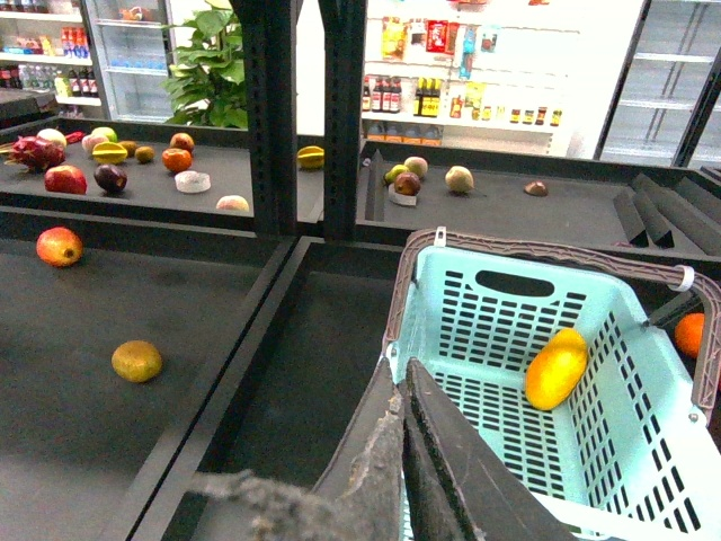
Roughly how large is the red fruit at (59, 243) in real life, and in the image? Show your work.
Actual size ≈ 8.3 cm
Edge pixels: (59, 227), (59, 267)
Apparent size = 267 − 227 = 40 px
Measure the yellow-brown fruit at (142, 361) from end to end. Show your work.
Actual size ≈ 7.3 cm
Edge pixels: (110, 361), (162, 361)
Apparent size = 162 − 110 = 52 px
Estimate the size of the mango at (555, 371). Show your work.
Actual size ≈ 11.4 cm
Edge pixels: (529, 402), (584, 339)
Apparent size = √((584 − 529)² + (402 − 339)²) = 84 px
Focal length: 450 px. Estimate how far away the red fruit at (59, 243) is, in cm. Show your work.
Distance from the camera = focal length × actual size ÷ apparent size = 450 × 8.3 ÷ 40 = 93.4 cm
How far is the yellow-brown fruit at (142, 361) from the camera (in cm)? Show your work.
Distance from the camera = focal length × actual size ÷ apparent size = 450 × 7.3 ÷ 52 = 63.2 cm
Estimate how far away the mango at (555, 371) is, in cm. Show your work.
Distance from the camera = focal length × actual size ÷ apparent size = 450 × 11.4 ÷ 84 = 61.1 cm
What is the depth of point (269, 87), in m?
0.805
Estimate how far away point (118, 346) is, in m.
0.723
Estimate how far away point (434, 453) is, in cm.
7.4
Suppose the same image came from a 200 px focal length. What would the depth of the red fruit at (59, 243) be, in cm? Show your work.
Distance from the camera = focal length × actual size ÷ apparent size = 200 × 8.3 ÷ 40 = 41.5 cm
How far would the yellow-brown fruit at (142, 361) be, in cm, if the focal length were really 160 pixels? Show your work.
Distance from the camera = focal length × actual size ÷ apparent size = 160 × 7.3 ÷ 52 = 22.5 cm
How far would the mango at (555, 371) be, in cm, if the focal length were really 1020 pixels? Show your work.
Distance from the camera = focal length × actual size ÷ apparent size = 1020 × 11.4 ÷ 84 = 138.4 cm
